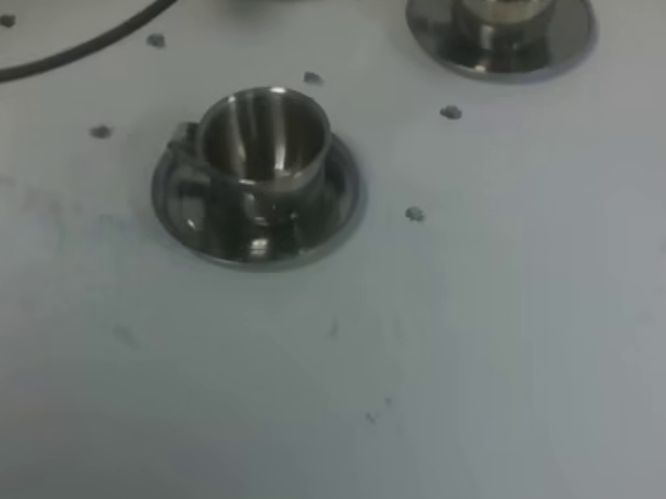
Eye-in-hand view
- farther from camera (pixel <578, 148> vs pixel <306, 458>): pixel <578, 148>
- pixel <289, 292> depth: 0.445 meters
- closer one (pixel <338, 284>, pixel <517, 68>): pixel <338, 284>
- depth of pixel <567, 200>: 0.483 meters
